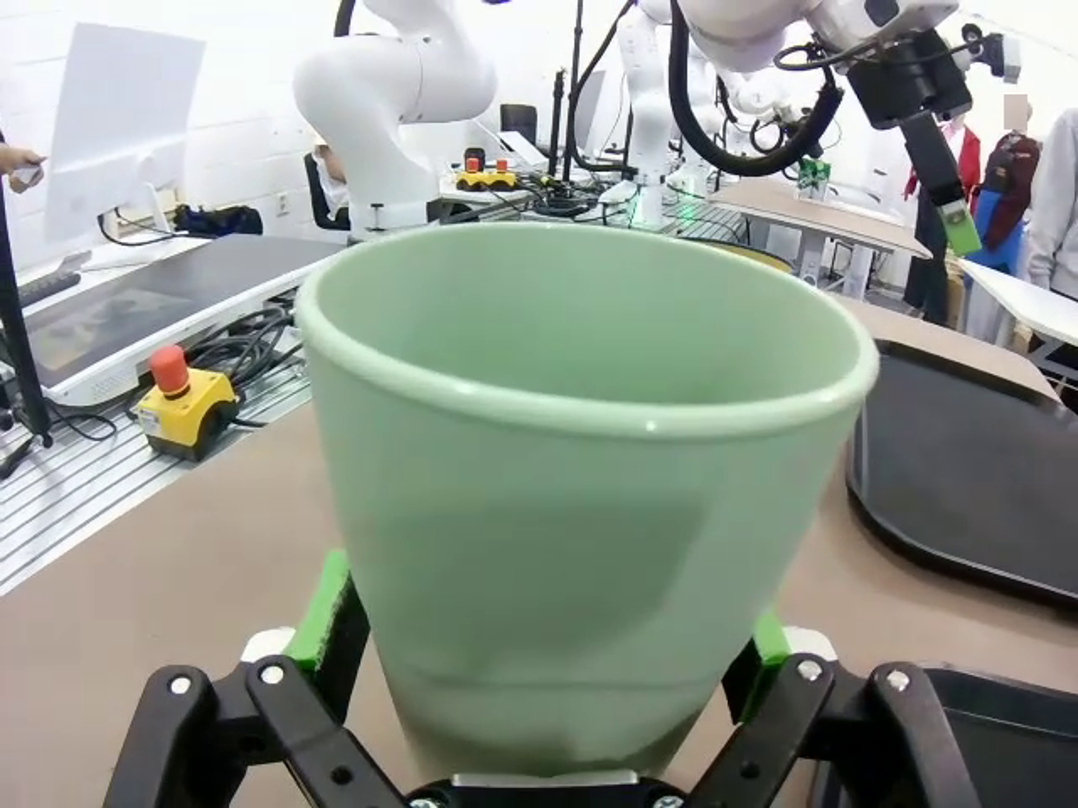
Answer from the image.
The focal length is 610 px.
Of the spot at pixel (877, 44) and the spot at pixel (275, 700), the spot at pixel (275, 700) is lower.
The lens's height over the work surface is 19 centimetres.
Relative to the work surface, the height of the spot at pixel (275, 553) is 0 centimetres.
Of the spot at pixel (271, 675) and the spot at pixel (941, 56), the spot at pixel (941, 56) is higher.
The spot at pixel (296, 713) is 11 centimetres above the work surface.
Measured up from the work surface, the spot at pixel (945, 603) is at 0 centimetres.
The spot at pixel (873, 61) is 27 centimetres above the work surface.
